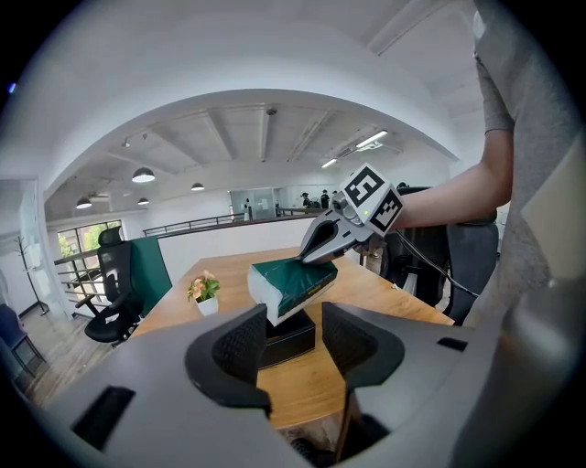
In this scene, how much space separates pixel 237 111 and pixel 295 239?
3721mm

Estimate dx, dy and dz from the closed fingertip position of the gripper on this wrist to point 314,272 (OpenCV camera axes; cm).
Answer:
(3.2, 1.7, 13.7)

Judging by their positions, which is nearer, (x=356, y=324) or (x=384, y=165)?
(x=356, y=324)

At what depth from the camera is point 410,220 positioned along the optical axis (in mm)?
203

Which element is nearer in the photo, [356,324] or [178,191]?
[356,324]

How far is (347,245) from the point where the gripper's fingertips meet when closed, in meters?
0.135

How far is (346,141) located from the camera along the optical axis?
4.139 meters

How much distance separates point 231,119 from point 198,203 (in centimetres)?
392.0

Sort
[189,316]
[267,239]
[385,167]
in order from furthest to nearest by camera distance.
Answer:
[385,167], [267,239], [189,316]

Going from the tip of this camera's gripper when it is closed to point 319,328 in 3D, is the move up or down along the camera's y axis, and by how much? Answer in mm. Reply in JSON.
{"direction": "down", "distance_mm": 214}

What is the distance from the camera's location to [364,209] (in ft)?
0.573

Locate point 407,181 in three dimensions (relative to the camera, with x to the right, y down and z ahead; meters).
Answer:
(3.541, -1.637, 3.389)

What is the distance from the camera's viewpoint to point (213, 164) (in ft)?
16.834

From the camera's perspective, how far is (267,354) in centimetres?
22.7

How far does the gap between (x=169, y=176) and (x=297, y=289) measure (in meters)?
7.645

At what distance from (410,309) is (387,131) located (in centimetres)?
430.3

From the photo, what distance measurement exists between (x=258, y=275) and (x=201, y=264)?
0.875 metres

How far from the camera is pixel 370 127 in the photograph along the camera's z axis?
3081mm

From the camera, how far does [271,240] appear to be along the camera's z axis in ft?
3.546

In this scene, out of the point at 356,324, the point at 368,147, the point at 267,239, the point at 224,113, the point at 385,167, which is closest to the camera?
the point at 356,324

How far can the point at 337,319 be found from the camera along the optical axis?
7.5 cm

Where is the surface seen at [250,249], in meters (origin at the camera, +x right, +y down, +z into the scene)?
(-0.335, 0.124, 1.061)

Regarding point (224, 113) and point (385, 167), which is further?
point (385, 167)

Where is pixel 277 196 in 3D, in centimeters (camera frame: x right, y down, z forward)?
(-67.2, -168.2, 605.4)

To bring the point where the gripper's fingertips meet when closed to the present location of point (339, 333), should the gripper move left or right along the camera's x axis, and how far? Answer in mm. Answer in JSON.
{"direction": "right", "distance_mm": 21}

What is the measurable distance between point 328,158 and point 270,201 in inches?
126.05

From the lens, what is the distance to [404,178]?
348.3 cm
